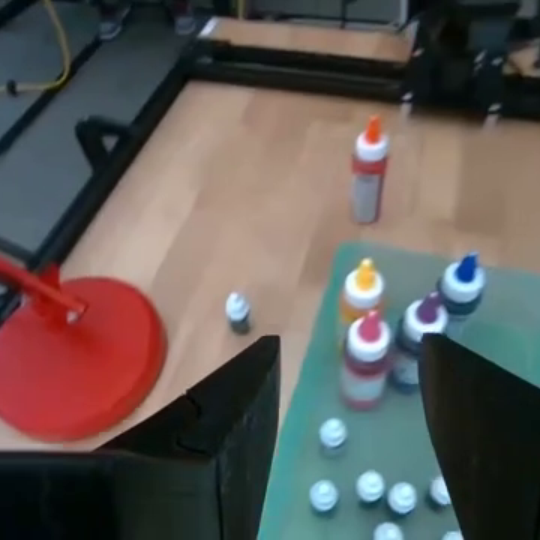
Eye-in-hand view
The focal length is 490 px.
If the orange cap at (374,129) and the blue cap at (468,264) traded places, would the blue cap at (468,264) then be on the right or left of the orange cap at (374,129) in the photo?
left
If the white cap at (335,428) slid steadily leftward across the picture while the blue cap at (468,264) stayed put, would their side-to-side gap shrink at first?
no
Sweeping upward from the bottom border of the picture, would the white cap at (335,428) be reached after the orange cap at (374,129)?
no
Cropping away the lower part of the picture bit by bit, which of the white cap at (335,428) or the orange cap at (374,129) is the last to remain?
the orange cap
